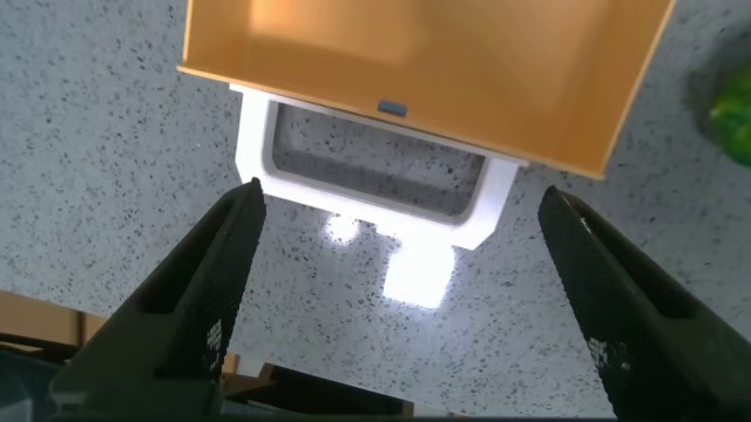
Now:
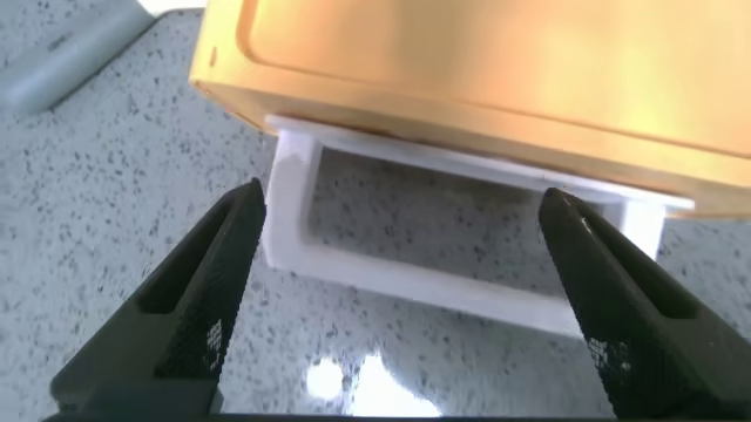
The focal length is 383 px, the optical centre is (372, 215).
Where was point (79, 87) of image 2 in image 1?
out of view
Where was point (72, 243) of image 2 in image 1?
out of view
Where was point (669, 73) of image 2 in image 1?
out of view
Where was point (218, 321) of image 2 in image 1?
on the gripper
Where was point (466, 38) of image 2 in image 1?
out of view
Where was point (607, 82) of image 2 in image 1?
out of view
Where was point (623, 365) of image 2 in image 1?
on the gripper
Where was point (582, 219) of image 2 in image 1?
on the gripper
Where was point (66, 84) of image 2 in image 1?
out of view
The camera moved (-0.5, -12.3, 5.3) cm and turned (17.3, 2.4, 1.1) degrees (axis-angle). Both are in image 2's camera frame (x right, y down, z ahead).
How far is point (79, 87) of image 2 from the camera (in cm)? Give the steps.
Match in image 1: out of view, so can't triangulate
Estimated depth ≈ 20.0 cm
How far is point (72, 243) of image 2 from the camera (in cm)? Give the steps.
Match in image 1: out of view, so can't triangulate
Estimated depth ≈ 19.7 cm
